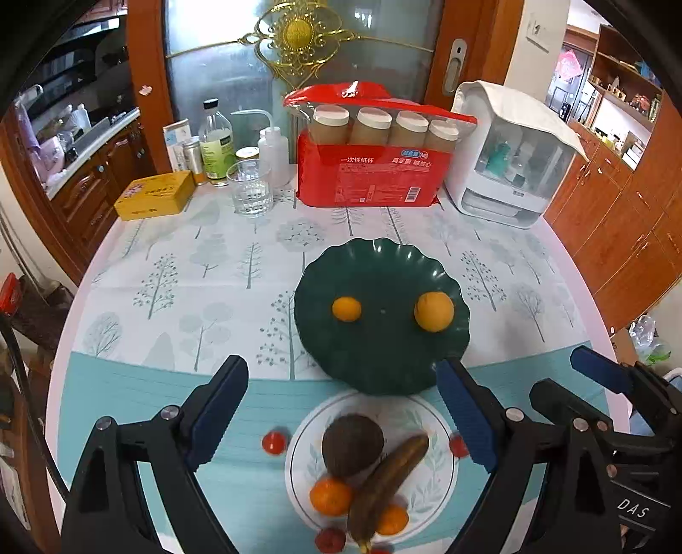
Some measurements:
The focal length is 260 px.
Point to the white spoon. I can't tell, because I don't see any white spoon.
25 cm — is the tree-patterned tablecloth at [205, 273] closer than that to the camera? no
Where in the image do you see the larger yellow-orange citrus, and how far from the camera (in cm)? [434, 312], 31.6 cm
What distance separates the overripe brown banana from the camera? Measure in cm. Approximately 19.7 cm.
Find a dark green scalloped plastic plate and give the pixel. [375, 264]
